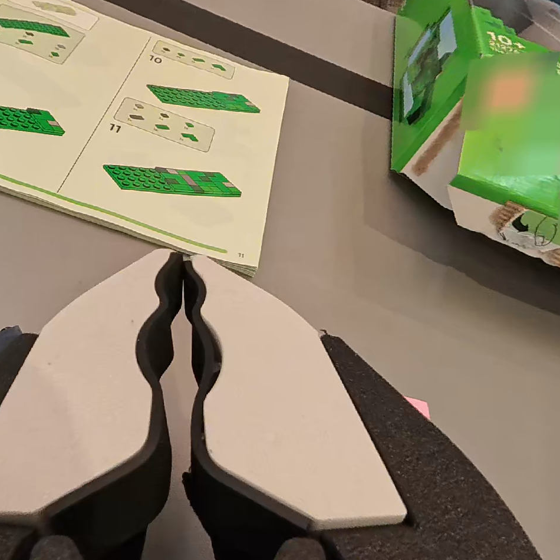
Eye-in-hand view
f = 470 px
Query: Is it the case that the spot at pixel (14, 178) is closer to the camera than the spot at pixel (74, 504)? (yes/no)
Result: no
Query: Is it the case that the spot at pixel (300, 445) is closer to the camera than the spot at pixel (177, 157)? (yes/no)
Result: yes
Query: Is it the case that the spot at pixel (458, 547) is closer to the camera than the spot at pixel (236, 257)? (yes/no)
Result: yes
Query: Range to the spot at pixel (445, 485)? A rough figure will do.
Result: 7 cm
